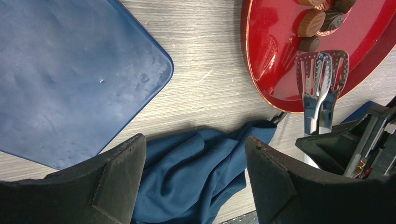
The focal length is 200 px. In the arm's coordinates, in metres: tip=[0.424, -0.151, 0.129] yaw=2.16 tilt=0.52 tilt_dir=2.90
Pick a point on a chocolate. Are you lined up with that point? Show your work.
Chocolate: pixel (312, 23)
Where the gripper would land: (161, 88)
Offset right in the image ≈ 0.196 m
Offset up in the image ≈ 0.061 m
Image right, in the arm's axes = (cos(yaw), sin(yaw)) = (cos(2.16), sin(2.16)) = (-0.556, 0.831)
Image up, in the arm's axes = (-sin(yaw), cos(yaw)) = (-0.831, -0.556)
Move = offset right · image right + offset up · image up = 0.196 · (-0.556, 0.831) + 0.061 · (-0.831, -0.556) = (-0.160, 0.129) m
New position = tip + move = (0.424, -0.151) + (-0.160, 0.129) = (0.264, -0.022) m
Distance to move = √((-0.160)² + 0.129²) = 0.206 m
Lined up (within 0.02 m)? 0.206 ≥ 0.02, so no
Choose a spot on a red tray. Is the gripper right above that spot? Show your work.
Red tray: pixel (271, 46)
Where the gripper would land: (161, 88)
Offset right in the image ≈ 0.152 m
Offset up in the image ≈ 0.033 m
Image right, in the arm's axes = (cos(yaw), sin(yaw)) = (cos(2.16), sin(2.16)) = (-0.556, 0.831)
Image up, in the arm's axes = (-sin(yaw), cos(yaw)) = (-0.831, -0.556)
Move = offset right · image right + offset up · image up = 0.152 · (-0.556, 0.831) + 0.033 · (-0.831, -0.556) = (-0.112, 0.108) m
New position = tip + move = (0.424, -0.151) + (-0.112, 0.108) = (0.312, -0.043) m
Distance to move = √((-0.112)² + 0.108²) = 0.156 m
Lined up (within 0.02 m)? 0.156 ≥ 0.02, so no
